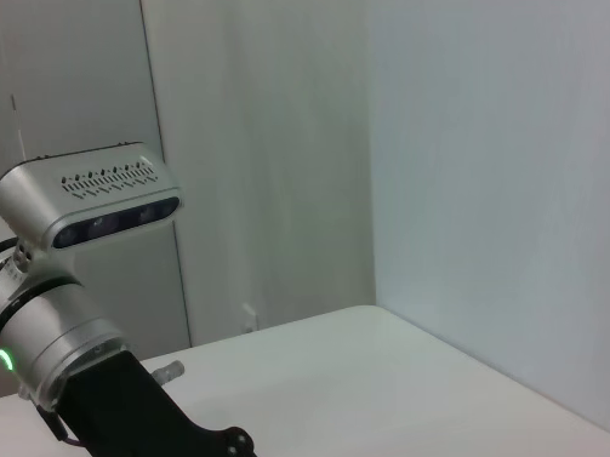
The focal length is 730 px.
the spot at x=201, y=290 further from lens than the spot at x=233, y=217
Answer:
Yes
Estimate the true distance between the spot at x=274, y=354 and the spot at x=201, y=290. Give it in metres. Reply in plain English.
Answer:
Just about 1.16 meters.
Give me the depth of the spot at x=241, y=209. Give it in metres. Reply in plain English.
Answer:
The camera is 1.54 meters from the spot at x=241, y=209.
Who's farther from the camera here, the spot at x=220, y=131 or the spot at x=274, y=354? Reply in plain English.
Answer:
The spot at x=220, y=131 is more distant.
